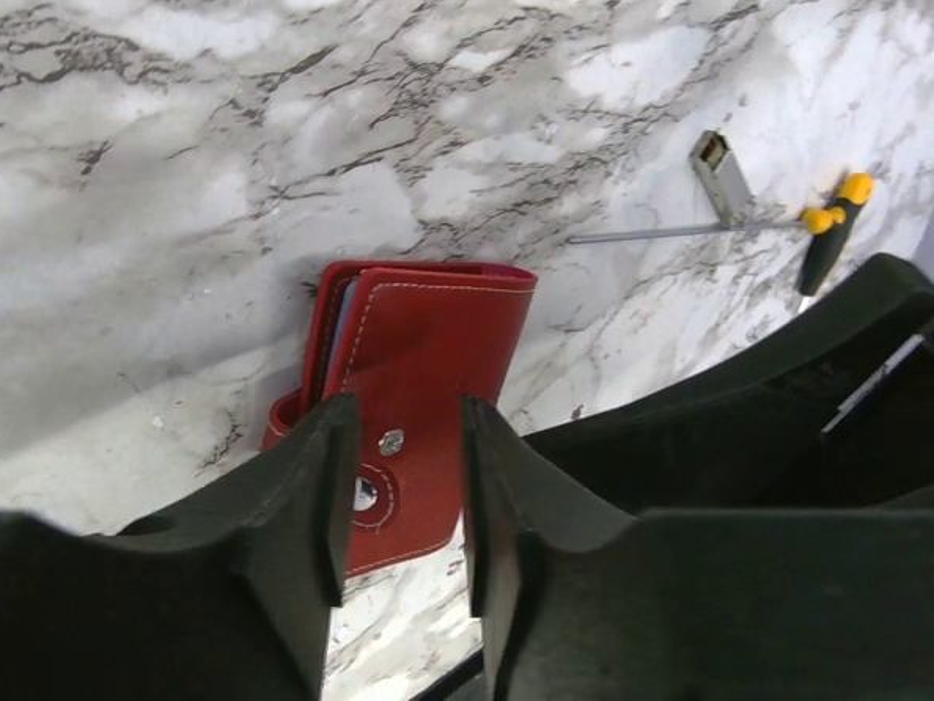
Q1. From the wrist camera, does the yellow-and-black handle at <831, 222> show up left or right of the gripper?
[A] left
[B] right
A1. [B]

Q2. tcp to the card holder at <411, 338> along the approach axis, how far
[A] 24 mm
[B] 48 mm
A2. [A]

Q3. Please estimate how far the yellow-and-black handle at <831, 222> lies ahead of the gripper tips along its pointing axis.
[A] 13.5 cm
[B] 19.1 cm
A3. [B]

